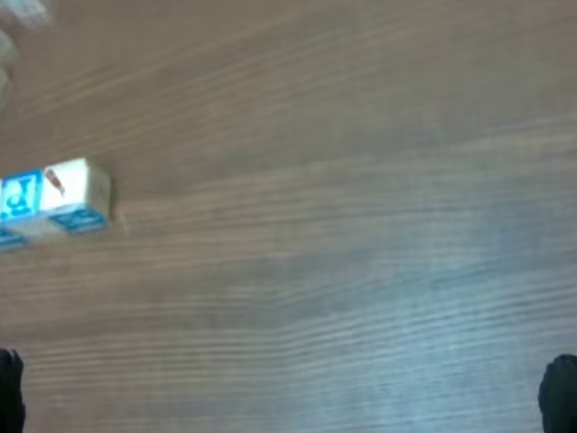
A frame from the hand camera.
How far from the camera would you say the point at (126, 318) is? The point at (126, 318) lies at roughly 29.8 cm from the camera.
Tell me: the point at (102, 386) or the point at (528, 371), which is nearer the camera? Between the point at (102, 386) and the point at (528, 371), the one that comes first in depth is the point at (528, 371).
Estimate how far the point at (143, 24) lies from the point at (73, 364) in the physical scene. The 3D distance between the point at (73, 364) and the point at (143, 24) comes to 25.2 cm.
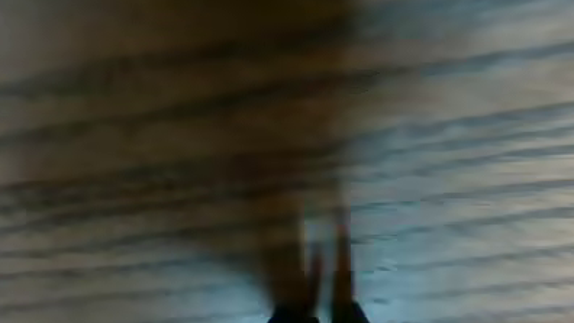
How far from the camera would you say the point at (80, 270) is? The point at (80, 270) lies at roughly 9.4 cm from the camera.
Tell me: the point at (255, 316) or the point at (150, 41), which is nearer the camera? Between the point at (255, 316) and the point at (150, 41), the one that comes first in depth is the point at (150, 41).
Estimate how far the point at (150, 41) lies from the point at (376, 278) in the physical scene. The 3D distance between the point at (376, 278) and the point at (150, 41) comes to 6.1 cm.
